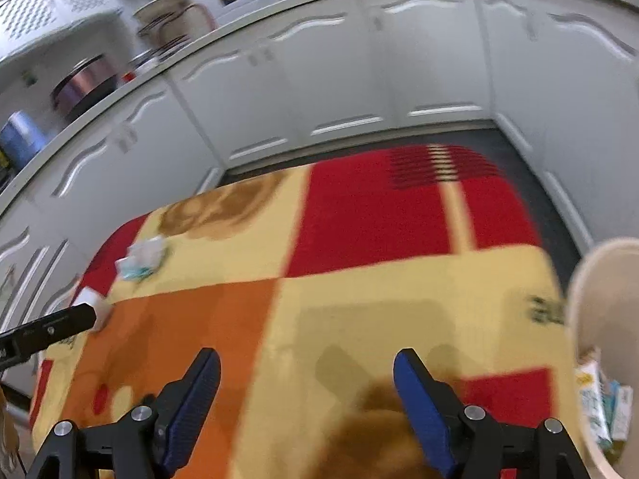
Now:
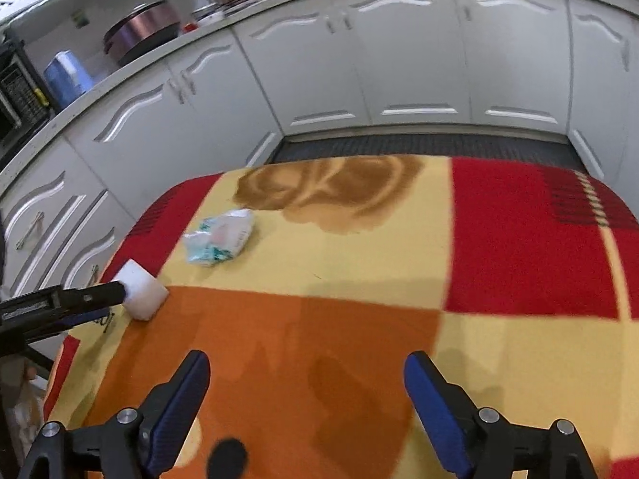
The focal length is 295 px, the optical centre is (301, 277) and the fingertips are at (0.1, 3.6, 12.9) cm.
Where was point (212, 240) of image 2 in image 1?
[137, 261]
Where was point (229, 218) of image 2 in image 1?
[146, 244]
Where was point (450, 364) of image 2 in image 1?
[287, 313]
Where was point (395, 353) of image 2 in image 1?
[246, 312]
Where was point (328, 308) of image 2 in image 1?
[208, 292]
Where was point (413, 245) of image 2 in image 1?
[267, 236]
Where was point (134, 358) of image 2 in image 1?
[94, 366]
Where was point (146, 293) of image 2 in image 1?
[97, 310]
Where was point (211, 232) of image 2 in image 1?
[134, 255]
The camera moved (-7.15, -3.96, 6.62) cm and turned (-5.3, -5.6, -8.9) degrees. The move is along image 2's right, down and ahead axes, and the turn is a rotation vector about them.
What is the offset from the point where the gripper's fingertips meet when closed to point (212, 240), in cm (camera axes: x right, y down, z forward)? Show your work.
Match in image 1: (137, 261)
Lens distortion: too large to triangulate
Depth by eye ≈ 22.7 cm
Right of the camera ≈ -7.1 cm
Down from the camera ≈ -3.0 cm
Offset = (right, down, depth) - fingertips = (-7.1, -3.0, 22.7) - (0.1, 3.6, 12.9) = (-7.2, -6.6, 9.8) cm
Between the fingers? no
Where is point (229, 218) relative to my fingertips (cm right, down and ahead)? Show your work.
Match in image 1: (146, 244)
Lens distortion: too large to triangulate
Depth by eye ≈ 22.6 cm
Right of the camera ≈ -5.7 cm
Down from the camera ≈ -4.7 cm
Offset = (right, down, depth) - fingertips = (-5.7, -4.7, 22.6) - (0.1, 3.6, 12.9) = (-5.8, -8.3, 9.7) cm
Between the fingers? no
